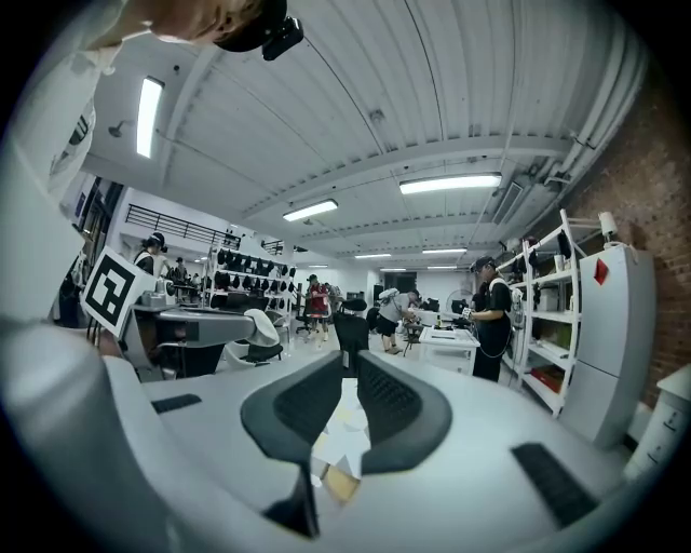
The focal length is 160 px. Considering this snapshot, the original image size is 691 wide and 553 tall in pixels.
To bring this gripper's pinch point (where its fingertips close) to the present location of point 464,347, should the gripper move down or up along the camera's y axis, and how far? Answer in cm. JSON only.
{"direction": "down", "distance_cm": 66.9}

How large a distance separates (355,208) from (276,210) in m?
1.74

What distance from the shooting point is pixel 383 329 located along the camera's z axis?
3.19 metres

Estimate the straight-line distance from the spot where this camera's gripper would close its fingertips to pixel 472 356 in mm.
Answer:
1791

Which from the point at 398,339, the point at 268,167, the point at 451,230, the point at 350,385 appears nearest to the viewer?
the point at 350,385

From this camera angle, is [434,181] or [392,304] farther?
[392,304]

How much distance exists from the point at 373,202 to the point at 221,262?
3080 millimetres

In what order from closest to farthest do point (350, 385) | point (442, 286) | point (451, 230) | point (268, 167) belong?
point (350, 385) < point (268, 167) < point (451, 230) < point (442, 286)

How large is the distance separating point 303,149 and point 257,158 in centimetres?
70.8

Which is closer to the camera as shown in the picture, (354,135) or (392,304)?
(354,135)

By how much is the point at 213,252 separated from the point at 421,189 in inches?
149.79

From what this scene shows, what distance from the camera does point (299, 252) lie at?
17.485 feet

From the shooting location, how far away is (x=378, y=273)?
200.00 inches

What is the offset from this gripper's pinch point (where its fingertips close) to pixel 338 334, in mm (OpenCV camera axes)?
(-123, 592, 1509)

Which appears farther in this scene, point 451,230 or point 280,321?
point 451,230

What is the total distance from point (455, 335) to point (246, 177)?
3638 millimetres

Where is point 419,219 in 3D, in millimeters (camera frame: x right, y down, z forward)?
(1503, -1149, 3340)

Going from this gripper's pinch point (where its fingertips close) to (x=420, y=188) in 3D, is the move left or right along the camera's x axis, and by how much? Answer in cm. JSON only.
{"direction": "right", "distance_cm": 85.4}

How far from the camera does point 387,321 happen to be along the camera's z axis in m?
3.16

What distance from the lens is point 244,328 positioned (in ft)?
0.50

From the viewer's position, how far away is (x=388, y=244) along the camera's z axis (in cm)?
476.4

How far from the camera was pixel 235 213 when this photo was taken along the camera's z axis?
3317 millimetres

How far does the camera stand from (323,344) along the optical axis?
11.771ft

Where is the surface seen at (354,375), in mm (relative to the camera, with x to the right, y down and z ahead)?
(34, 982, 1393)

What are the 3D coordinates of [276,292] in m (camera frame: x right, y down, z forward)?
(-1.857, 0.507, 3.850)

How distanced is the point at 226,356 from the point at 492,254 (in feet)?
20.36

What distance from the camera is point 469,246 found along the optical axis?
161.65 inches
